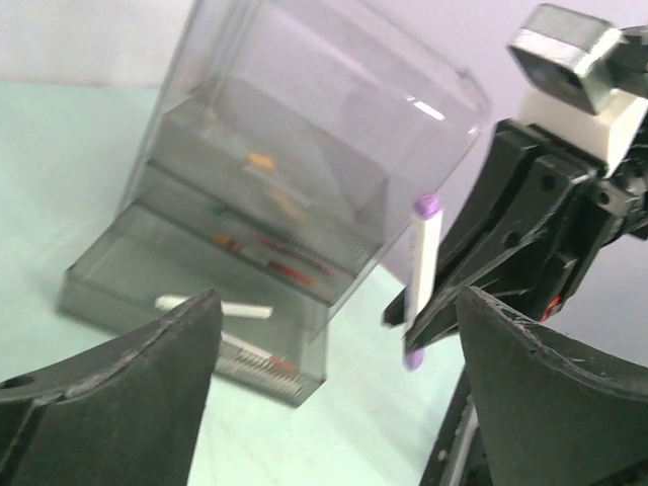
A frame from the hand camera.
Of the surface at (x=487, y=230) and the surface at (x=346, y=207), which has the smaller depth? Use a full sentence. -> In this photo, of the surface at (x=487, y=230) and the surface at (x=346, y=207), the one closer to the camera is the surface at (x=487, y=230).
What's the depth to the surface at (x=459, y=430)? Use a full sentence. -> The surface at (x=459, y=430) sits 52.9 cm from the camera.
Report the depth difference of the surface at (x=24, y=183) with respect to the surface at (x=532, y=339). Use a full sentence. -> The distance from the camera to the surface at (x=24, y=183) exceeds that to the surface at (x=532, y=339) by 37.4 cm.
Report the depth value at the surface at (x=317, y=304). Use a full sentence. -> From the viewpoint of this photo, the surface at (x=317, y=304) is 49.4 cm away.
Find the distance between the surface at (x=280, y=108) and the camera. Use a full sentence. -> From the viewpoint of this photo, the surface at (x=280, y=108) is 41.3 cm away.
What's the distance between the surface at (x=459, y=430) and the surface at (x=532, y=339)? Use a full sentence. -> From the surface at (x=459, y=430) to the surface at (x=532, y=339) it is 50.0 cm.
